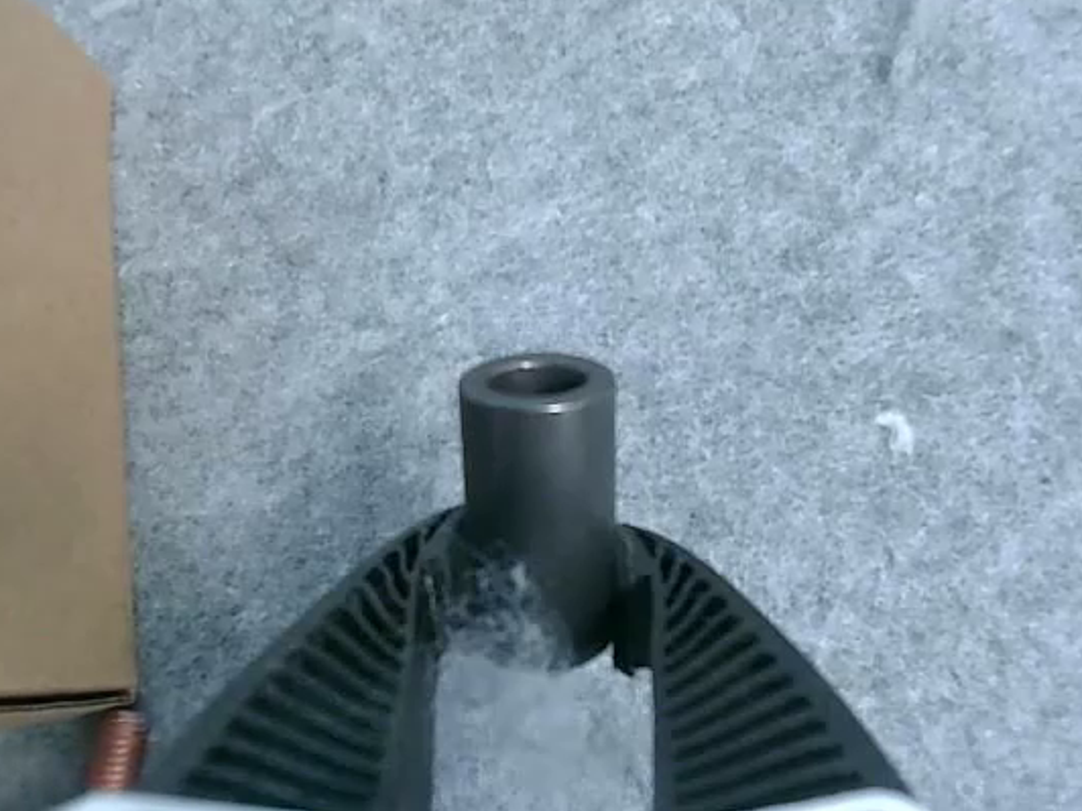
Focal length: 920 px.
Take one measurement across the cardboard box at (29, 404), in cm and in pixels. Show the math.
True size ≈ 14.2 cm
Edge pixels: (29, 3), (29, 720)
Apparent size = 720 - 3 = 717 px
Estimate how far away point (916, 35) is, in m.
0.204
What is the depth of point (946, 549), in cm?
17.1
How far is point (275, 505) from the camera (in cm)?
18.9
